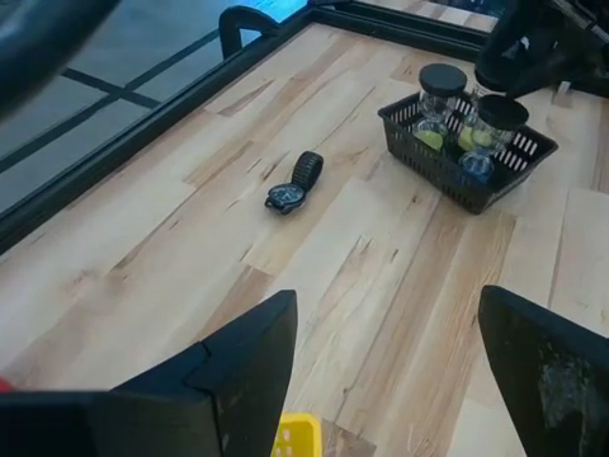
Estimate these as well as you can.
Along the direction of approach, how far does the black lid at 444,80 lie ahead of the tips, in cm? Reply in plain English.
About 32.2 centimeters along the axis.
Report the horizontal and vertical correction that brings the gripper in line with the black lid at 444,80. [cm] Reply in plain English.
Move the gripper 7.4 centimeters right and 5.8 centimeters up.
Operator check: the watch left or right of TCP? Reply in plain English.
Left!
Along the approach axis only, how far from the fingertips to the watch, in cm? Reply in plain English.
Approximately 29.0 centimeters.
